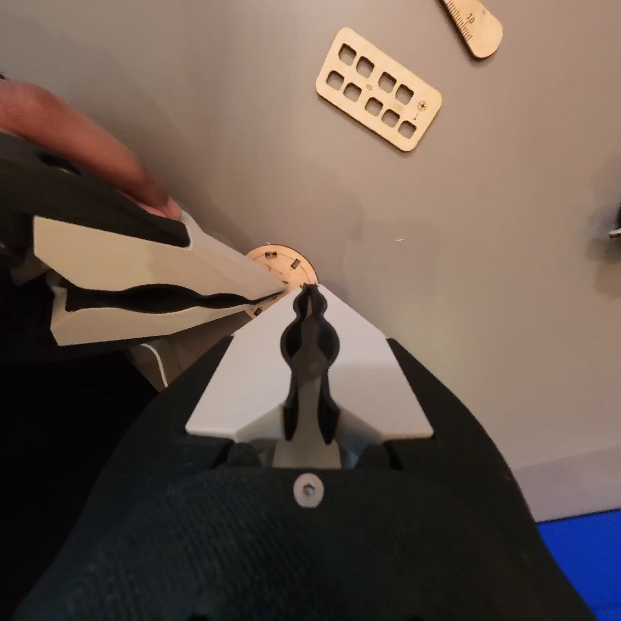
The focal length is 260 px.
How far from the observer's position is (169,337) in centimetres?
18.9

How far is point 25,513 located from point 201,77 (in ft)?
0.832

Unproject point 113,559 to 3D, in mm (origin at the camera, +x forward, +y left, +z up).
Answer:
(41, 31, -40)

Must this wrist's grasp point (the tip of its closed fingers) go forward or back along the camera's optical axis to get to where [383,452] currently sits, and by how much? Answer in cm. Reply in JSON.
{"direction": "back", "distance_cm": 9.3}

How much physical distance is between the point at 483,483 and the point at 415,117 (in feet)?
0.461

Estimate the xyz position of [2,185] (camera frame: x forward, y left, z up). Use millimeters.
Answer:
(65, 77, 31)

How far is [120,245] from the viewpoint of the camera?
0.286 feet

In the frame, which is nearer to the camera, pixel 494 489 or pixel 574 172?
pixel 494 489

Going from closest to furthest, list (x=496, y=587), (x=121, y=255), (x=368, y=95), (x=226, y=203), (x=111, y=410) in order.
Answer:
(x=496, y=587) < (x=121, y=255) < (x=368, y=95) < (x=226, y=203) < (x=111, y=410)

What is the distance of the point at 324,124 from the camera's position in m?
0.127

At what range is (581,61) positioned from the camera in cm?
10.7

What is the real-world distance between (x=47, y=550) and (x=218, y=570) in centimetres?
21.0

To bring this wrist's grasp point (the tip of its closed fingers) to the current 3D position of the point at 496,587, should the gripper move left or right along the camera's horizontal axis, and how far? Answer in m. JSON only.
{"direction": "right", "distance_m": 0.028}

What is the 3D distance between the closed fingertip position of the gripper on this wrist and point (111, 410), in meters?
0.174

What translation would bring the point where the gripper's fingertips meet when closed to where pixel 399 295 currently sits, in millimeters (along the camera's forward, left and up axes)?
(3, -53, -5)

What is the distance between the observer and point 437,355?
0.168 metres

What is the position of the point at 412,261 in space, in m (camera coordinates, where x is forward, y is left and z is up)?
(0.147, -0.058, 0.027)

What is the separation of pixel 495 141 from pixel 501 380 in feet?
0.454

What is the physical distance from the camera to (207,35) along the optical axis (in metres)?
0.119

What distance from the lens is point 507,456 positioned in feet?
0.631

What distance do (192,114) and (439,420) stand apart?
17.1 cm

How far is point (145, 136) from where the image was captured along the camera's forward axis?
0.139 meters

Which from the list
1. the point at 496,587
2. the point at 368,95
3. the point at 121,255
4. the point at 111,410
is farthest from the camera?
the point at 111,410

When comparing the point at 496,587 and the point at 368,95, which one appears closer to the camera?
the point at 496,587

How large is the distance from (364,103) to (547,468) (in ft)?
0.880

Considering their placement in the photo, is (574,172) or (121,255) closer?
(121,255)

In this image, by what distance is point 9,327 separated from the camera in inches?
3.66
